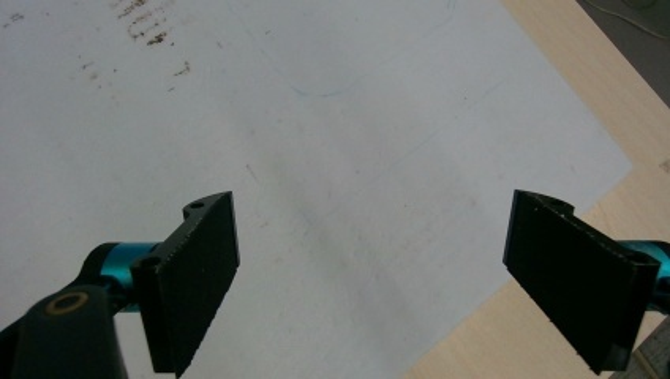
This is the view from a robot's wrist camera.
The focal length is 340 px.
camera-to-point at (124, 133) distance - 25.0cm
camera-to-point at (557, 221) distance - 8.2cm
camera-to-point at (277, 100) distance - 26.6cm
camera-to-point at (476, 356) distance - 25.2cm
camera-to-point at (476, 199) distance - 26.8cm
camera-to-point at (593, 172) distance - 28.3cm
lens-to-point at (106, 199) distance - 24.1cm
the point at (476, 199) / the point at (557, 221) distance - 19.5cm
